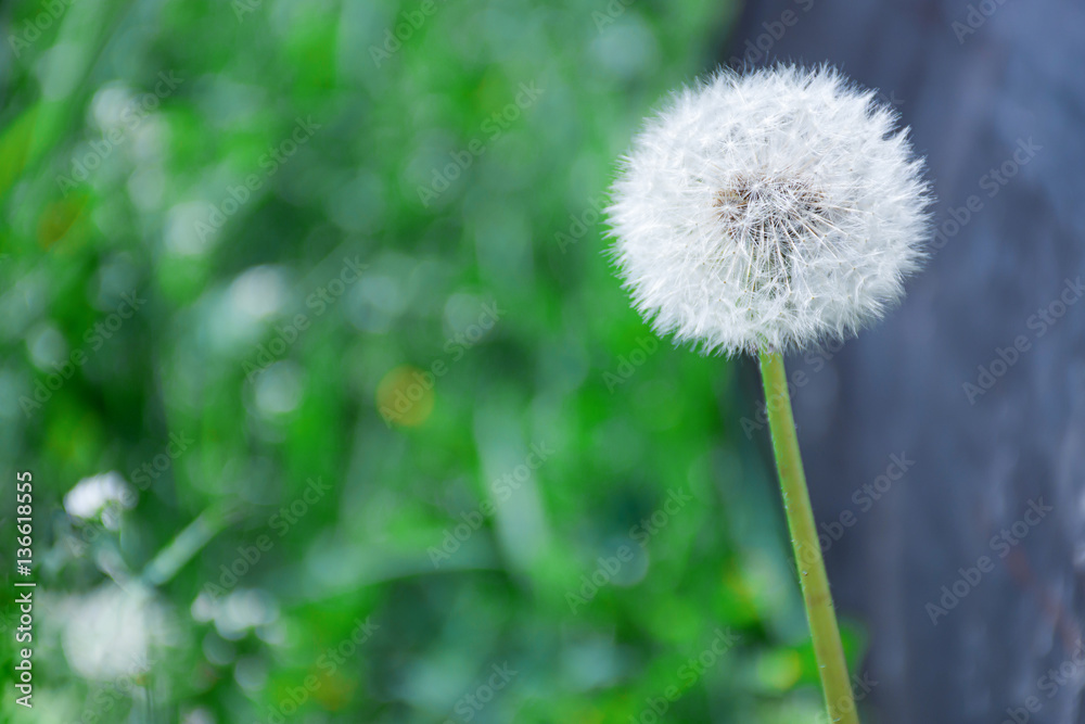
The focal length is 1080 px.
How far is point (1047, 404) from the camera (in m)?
0.198
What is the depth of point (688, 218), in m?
0.168
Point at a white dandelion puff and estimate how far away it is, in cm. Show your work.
Location: (768, 212)
Opposite edges: (612, 251), (922, 168)
Size in pixels = sqrt((922 - 612)^2 + (251 - 168)^2) = 321 px
Physical size ≈ 4.9 cm
Distance from the camera = focal length * physical size / size in pixels = 1080 * 4.9 / 321 = 16.5 cm
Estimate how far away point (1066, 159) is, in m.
0.196
